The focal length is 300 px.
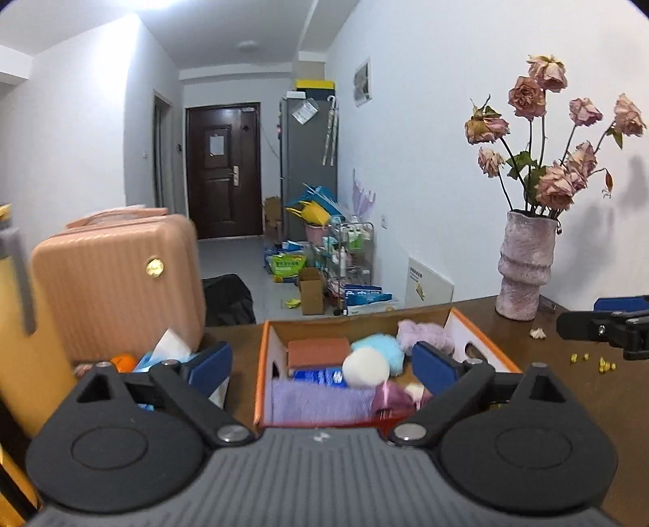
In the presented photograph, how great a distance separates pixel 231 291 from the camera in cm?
113.2

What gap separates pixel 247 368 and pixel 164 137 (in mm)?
3900

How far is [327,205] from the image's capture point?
2522 mm

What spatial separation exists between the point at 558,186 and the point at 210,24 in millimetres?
3461

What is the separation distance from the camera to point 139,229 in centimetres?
37.7

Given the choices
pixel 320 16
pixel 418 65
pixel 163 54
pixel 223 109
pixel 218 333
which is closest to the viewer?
pixel 218 333

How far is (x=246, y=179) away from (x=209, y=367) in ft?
15.205

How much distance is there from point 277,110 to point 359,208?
2.799 meters

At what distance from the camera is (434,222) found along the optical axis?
4.377ft

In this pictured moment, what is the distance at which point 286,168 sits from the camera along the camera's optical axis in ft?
9.308

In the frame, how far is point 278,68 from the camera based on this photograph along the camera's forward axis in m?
3.669

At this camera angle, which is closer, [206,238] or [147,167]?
[147,167]

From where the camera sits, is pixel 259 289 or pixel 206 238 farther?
pixel 206 238

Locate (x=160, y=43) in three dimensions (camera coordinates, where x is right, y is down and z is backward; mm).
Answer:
(-1873, -2624, -2376)

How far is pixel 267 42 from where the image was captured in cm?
290.9

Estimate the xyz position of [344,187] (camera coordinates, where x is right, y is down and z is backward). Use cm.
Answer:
(20.0, -76.4, -271.2)

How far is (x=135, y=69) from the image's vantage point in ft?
6.352

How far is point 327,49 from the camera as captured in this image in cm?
284.9

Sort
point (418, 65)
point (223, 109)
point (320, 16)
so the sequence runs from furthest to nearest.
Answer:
point (223, 109) > point (320, 16) > point (418, 65)

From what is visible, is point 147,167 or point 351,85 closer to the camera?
point 351,85

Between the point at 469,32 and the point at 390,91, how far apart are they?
2.677 ft

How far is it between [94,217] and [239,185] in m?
4.236

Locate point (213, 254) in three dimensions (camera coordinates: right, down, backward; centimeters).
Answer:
(-141.6, -20.7, -374.8)
